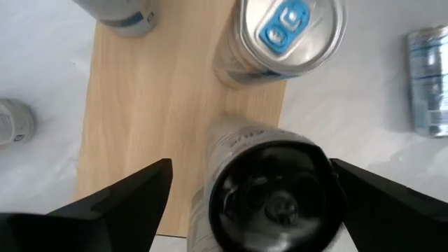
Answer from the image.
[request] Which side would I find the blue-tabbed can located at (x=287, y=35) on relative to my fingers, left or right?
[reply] right
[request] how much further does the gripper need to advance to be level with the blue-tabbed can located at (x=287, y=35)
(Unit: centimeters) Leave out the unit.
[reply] 1.4
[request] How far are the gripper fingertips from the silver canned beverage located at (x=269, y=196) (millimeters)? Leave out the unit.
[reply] 24
